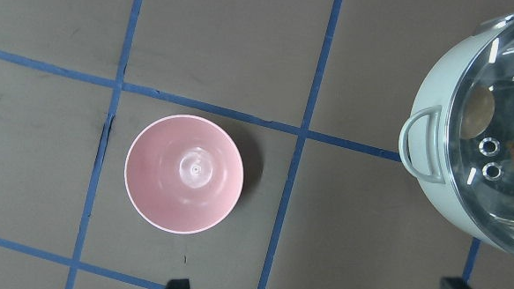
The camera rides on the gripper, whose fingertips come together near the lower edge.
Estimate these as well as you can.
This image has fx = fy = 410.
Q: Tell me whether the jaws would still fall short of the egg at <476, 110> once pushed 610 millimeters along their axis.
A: no
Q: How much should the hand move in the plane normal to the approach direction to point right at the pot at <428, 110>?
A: 0.125 meters to the right and 0.063 meters up
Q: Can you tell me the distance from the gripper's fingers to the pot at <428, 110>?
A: 0.269 meters
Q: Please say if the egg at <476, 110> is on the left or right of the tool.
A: right
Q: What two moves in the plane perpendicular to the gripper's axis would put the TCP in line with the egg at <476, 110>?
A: 0.190 meters to the right and 0.062 meters up
